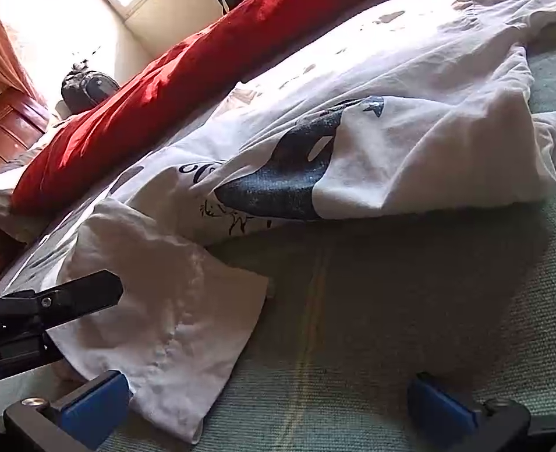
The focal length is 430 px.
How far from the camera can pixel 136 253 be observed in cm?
26.3

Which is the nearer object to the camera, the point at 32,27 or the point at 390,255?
the point at 390,255

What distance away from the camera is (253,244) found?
0.258 m

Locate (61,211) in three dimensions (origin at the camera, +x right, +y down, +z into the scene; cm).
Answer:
(-66.3, -6.0, 122.3)

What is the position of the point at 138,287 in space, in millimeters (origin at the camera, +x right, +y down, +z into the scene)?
(-86, 37, 257)

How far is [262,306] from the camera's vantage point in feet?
0.685

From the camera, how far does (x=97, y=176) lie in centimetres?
108.2

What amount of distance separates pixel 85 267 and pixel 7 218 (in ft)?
4.323

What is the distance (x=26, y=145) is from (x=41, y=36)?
848 mm

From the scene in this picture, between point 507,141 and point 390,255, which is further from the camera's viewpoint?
point 390,255

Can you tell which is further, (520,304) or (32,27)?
(32,27)

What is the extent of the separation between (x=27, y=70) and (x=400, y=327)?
2.279m

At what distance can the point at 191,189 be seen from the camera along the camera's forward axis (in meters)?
0.257

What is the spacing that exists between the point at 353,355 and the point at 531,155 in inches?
3.88

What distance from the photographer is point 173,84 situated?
87.7cm

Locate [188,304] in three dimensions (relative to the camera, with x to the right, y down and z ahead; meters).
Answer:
(-0.050, 0.043, 0.234)

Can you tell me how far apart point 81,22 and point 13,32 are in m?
0.540

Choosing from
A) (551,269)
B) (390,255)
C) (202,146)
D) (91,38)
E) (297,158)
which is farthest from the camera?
(91,38)

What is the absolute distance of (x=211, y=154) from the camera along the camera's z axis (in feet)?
1.349

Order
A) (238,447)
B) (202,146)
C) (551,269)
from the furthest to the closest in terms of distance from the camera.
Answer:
(202,146) → (238,447) → (551,269)

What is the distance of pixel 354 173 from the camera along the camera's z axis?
19.5 cm

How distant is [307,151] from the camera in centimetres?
22.2

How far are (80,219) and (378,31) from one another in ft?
2.242
